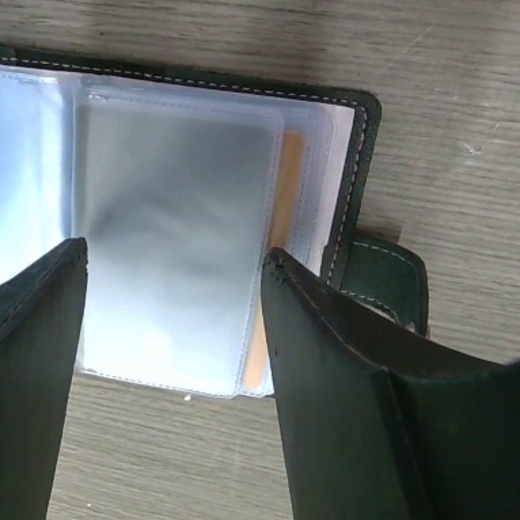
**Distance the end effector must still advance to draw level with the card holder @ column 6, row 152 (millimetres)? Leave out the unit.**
28

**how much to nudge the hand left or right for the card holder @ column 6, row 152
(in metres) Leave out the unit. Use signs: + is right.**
-0.049

